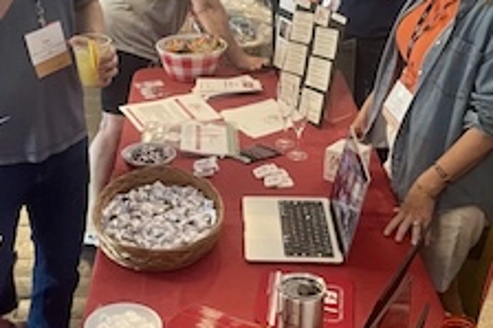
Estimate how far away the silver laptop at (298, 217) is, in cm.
185.0
